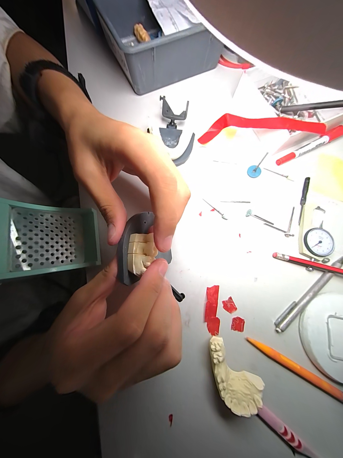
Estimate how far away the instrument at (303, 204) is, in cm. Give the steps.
Edges: (308, 176), (298, 224)
True size ≈ 7.0 cm
Apparent size = √((308 - 298)² + (224 - 176)²) = 49 px
Focal length ≈ 150 px
Depth = focal length · true size / apparent size = 150 · 7.0 / 49 = 21.4 cm
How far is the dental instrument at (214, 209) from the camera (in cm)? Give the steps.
Edges: (203, 198), (227, 220)
True size ≈ 4.5 cm
Apparent size = √((227 - 203)² + (220 - 198)²) = 33 px
Depth = focal length · true size / apparent size = 150 · 4.5 / 33 = 20.5 cm
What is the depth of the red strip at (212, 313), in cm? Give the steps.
Edges: (211, 286), (212, 336)
True size ≈ 6.1 cm
Apparent size = √((212 - 211)² + (336 - 286)²) = 50 px
Depth = focal length · true size / apparent size = 150 · 6.1 / 50 = 18.3 cm
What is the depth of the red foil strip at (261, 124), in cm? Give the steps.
Edges: (199, 138), (327, 128)
True size ≈ 18.1 cm
Apparent size = √((327 - 199)² + (138 - 128)²) = 128 px
Depth = focal length · true size / apparent size = 150 · 18.1 / 128 = 21.2 cm
